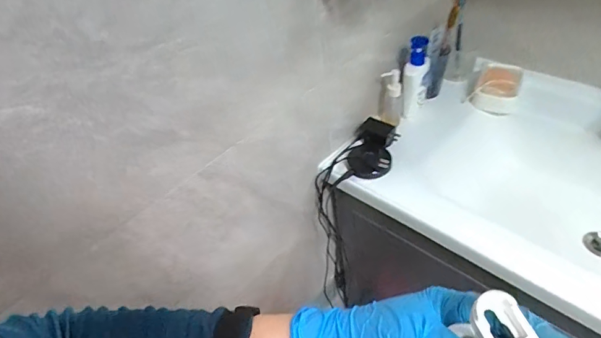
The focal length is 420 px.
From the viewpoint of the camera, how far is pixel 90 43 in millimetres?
410

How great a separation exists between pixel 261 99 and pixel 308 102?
0.382 feet

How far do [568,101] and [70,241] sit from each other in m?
0.918

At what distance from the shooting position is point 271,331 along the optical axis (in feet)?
0.955

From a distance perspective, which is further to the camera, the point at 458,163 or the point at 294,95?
the point at 458,163

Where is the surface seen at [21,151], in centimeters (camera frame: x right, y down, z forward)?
(-27.5, -1.7, 41.8)

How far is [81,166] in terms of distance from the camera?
0.480 meters

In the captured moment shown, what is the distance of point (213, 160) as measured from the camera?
618 mm

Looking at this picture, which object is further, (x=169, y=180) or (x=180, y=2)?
(x=169, y=180)

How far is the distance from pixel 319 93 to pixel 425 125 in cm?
29.2

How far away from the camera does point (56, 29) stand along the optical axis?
1.255 feet

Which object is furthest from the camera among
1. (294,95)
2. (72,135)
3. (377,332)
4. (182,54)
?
(294,95)

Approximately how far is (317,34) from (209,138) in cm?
26.0

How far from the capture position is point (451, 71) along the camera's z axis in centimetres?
102.1

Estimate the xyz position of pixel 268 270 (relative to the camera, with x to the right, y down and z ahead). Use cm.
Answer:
(-6.1, 19.5, 81.7)

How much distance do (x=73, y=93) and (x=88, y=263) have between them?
225mm

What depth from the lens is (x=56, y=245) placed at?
48.9 centimetres

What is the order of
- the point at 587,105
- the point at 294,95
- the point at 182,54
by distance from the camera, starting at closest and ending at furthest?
the point at 182,54, the point at 294,95, the point at 587,105

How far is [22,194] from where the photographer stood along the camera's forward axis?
43.9 cm

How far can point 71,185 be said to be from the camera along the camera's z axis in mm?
479

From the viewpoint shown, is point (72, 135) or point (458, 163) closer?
point (72, 135)

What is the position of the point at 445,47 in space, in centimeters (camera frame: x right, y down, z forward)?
(31.7, -26.4, 92.8)

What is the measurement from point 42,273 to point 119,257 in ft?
0.312
